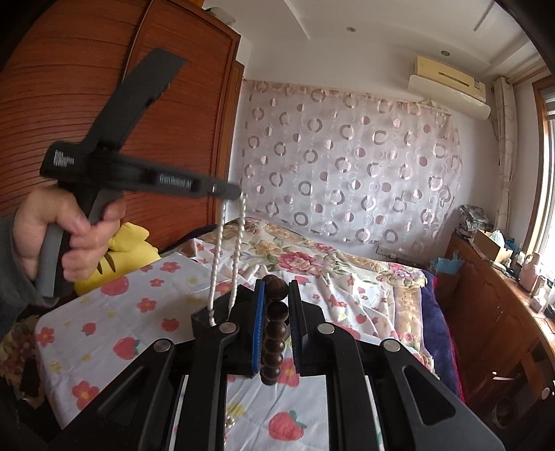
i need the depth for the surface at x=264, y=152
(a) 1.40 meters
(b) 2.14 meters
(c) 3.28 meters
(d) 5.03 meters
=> (b) 2.14 meters
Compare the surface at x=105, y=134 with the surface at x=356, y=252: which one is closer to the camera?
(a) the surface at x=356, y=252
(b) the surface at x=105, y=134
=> (b) the surface at x=105, y=134
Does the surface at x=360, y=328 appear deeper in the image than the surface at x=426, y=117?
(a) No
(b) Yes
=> (a) No
